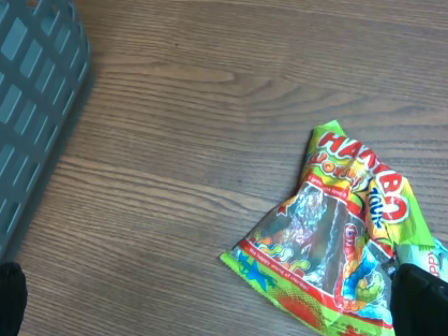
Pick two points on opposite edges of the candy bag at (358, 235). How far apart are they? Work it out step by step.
Physical span ~ 13.4 cm
Endpoints: (298, 317), (401, 177)
Span in pixels = sqrt((401 - 298)**2 + (317 - 177)**2) = 174 px
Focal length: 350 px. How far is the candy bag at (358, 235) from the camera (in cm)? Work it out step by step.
Depth = focal length * physical span / span in pixels = 350 * 13.4 / 174 = 27.0 cm
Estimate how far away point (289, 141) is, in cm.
33.4
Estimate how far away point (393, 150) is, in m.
0.322
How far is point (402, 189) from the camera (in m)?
0.266
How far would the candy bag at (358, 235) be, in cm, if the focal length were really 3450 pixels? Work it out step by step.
Depth = focal length * physical span / span in pixels = 3450 * 13.4 / 174 = 265.7 cm
